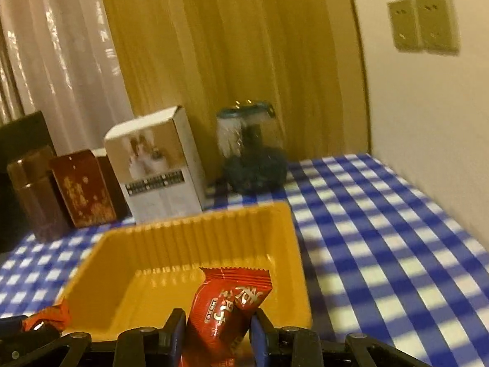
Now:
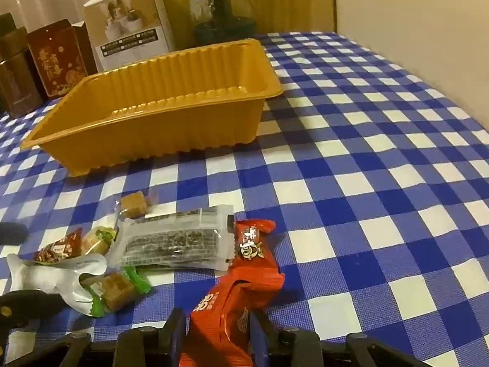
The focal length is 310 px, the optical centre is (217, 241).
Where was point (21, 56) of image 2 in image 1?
[47, 180]
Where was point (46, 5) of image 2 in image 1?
[79, 97]
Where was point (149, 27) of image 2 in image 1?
[174, 168]
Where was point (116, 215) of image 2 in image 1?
out of view
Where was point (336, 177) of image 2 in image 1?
out of view
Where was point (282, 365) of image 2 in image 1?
on the gripper
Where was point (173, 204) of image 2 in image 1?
out of view
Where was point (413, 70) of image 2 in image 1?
[451, 209]
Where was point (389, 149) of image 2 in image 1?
[418, 355]
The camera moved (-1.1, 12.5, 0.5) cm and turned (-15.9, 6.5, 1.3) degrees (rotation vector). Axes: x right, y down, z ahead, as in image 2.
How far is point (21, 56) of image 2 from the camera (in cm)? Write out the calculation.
In image 1: (47, 180)
Lens distortion: too large to triangulate
Depth by eye: about 46.7 cm
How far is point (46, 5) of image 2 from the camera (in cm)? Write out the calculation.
In image 1: (79, 97)
Lens distortion: too large to triangulate
Depth by eye: about 100.6 cm
